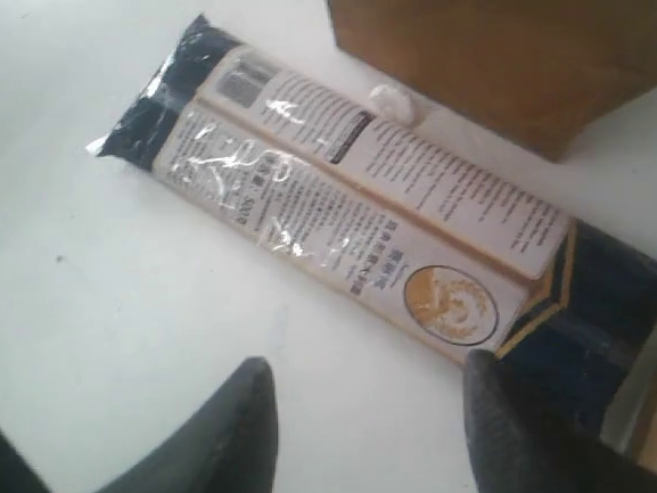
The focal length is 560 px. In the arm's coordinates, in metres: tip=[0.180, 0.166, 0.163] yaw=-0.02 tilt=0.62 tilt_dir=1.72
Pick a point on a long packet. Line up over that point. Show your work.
Long packet: pixel (359, 244)
Going straight down, the gripper lands at: (391, 399)
Gap right in the image ≈ -0.014 m
Gap up in the image ≈ 0.074 m
Image right, in the arm's axes = (cos(yaw), sin(yaw)) = (cos(-0.02), sin(-0.02)) = (1.000, -0.020)
Image up, in the arm's axes = (-sin(yaw), cos(yaw)) = (0.020, 1.000)
Move = gap right × image right + gap up × image up = -0.014 × (1.000, -0.020) + 0.074 × (0.020, 1.000) = (-0.013, 0.074) m
Goal = tip + move = (0.180, 0.166) + (-0.013, 0.074) = (0.167, 0.240) m
Distance to move = √((-0.013)² + 0.074²) = 0.075 m
Lined up already (within 0.02 m)? 0.075 ≥ 0.02, so no
